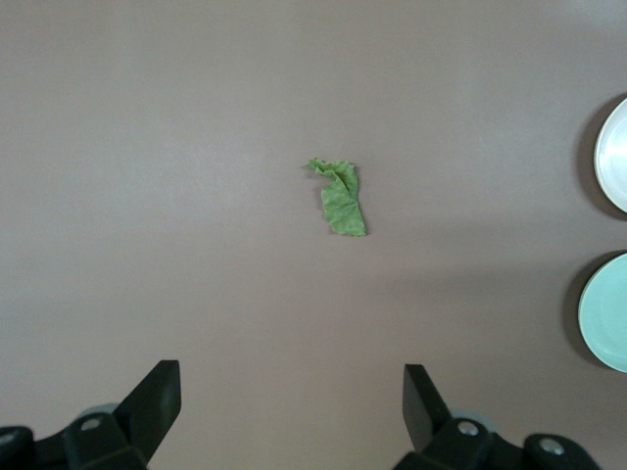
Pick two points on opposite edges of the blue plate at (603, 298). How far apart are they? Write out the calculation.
Real span ~ 15.2 cm
Edge pixels: (602, 266), (602, 361)
Span in the image = 361 - 266 = 95 px
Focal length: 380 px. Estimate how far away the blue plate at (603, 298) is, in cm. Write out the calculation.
Depth = focal length * real span / span in the image = 380 * 15.2 / 95 = 60.8 cm
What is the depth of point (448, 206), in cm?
59.1
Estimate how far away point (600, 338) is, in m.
0.595
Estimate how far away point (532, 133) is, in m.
0.575
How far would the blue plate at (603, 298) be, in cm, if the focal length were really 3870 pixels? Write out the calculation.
Depth = focal length * real span / span in the image = 3870 * 15.2 / 95 = 619.2 cm
